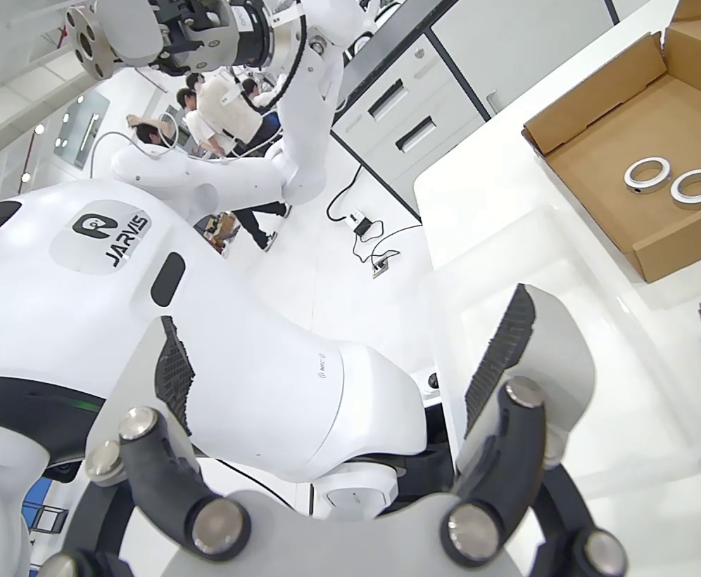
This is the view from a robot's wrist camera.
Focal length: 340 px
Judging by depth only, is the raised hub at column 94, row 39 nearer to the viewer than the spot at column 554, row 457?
Nope

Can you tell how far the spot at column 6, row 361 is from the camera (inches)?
About 9.4 inches

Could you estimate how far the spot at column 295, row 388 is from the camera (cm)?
About 42.4 centimeters

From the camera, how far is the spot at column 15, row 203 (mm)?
About 316 millimeters

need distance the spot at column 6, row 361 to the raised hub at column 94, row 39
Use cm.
About 25.7 centimeters

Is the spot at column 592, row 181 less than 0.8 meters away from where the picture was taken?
Yep

